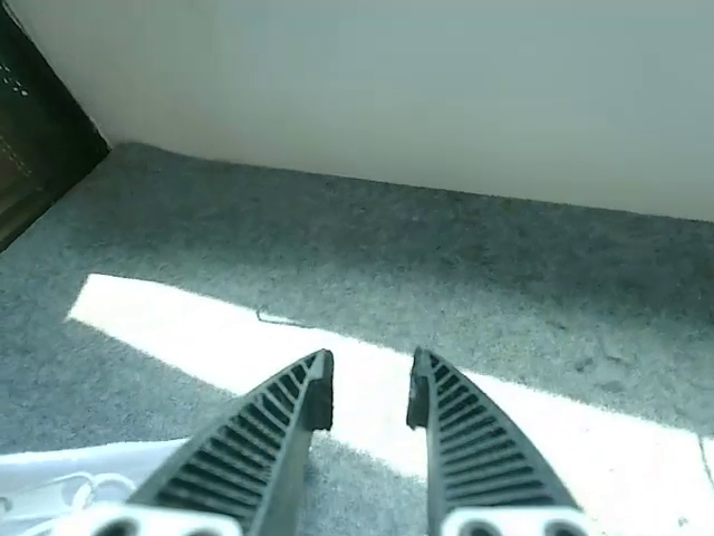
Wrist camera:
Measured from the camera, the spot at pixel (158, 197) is 55 centimeters away.
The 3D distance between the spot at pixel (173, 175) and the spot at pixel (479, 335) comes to 40 centimeters.
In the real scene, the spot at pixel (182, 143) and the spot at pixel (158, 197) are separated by 7 centimeters, point to point.
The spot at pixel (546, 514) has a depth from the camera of 7 centimeters.
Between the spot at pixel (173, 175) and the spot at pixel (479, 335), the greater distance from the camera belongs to the spot at pixel (173, 175).
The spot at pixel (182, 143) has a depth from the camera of 57 centimeters.
